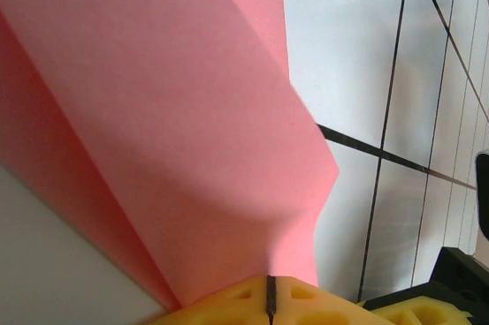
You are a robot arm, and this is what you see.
In the gripper's frame, what is the left/right and up/down move toward the paper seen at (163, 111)? Use a full sentence. The sideways and vertical offset from the gripper's axis to the paper is 0.022m to the left and 0.051m up.
Estimate the camera's range to the paper. Use a full sentence. The distance from the camera to the paper comes out to 0.068m.
